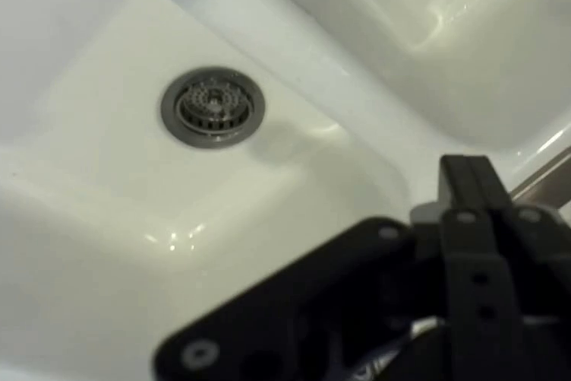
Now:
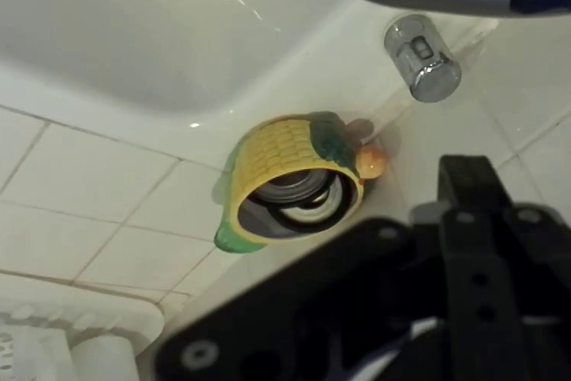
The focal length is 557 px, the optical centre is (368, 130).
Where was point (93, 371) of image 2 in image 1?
out of view
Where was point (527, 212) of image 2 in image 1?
on the gripper
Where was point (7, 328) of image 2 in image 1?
out of view
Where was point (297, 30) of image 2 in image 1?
hidden
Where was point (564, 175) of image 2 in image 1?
out of view
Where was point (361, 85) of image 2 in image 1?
hidden
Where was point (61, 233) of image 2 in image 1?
out of view
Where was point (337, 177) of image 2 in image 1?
out of view
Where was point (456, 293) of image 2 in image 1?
on the gripper
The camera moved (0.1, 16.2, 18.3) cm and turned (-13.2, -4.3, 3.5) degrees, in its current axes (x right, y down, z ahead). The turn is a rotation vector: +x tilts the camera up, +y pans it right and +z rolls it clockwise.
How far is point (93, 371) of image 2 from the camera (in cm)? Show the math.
In image 1: out of view, so can't triangulate
Depth: about 60.6 cm
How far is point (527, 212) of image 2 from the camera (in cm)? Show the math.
In image 1: it moves with the camera, so can't triangulate
Depth: about 12.8 cm
